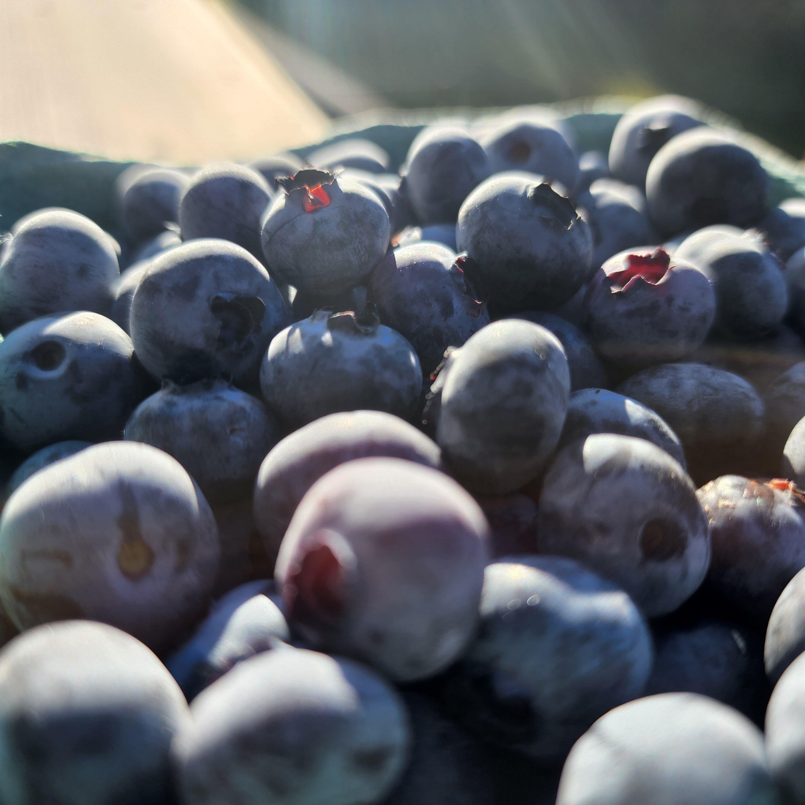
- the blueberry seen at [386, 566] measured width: 15 mm.
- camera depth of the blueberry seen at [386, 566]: 67 mm.
